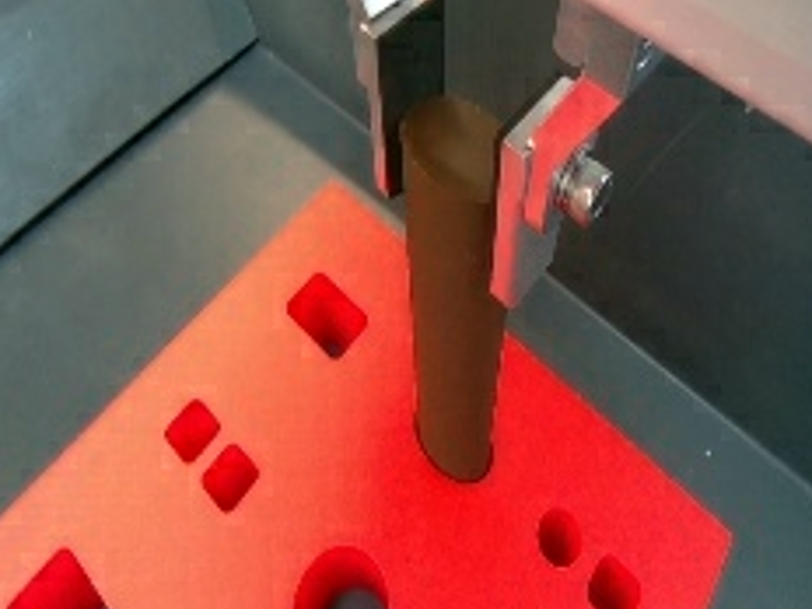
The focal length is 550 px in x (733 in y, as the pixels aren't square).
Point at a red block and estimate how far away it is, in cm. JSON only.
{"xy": [558, 600], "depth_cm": 20.8}
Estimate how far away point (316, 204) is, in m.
0.284
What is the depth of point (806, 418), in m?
0.270
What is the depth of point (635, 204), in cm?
28.4
